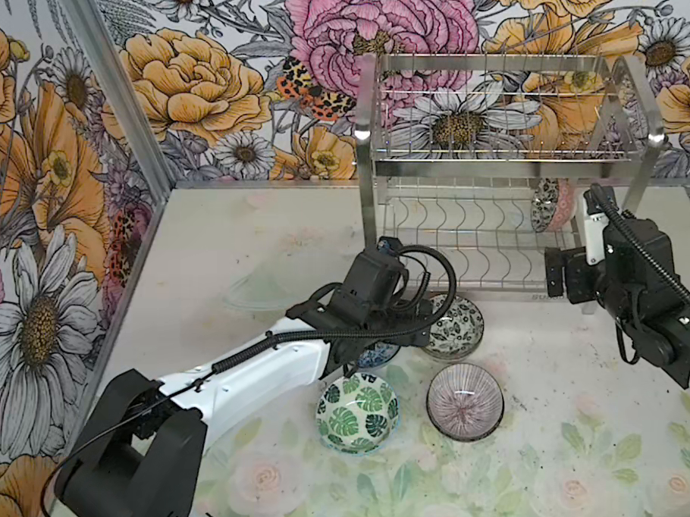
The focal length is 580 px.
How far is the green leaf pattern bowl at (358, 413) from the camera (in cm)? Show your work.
True size ≈ 12.5 cm
Endpoints: (316, 413), (400, 413)
Size in the image = 400 - 316 = 84 px
Depth = focal length · true size / size in the image = 580 · 12.5 / 84 = 86.3 cm
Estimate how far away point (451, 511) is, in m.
0.820
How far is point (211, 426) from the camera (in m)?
0.475
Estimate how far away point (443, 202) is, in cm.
115.0
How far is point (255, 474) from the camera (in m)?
0.847
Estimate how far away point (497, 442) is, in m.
0.882
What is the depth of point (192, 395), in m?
0.481
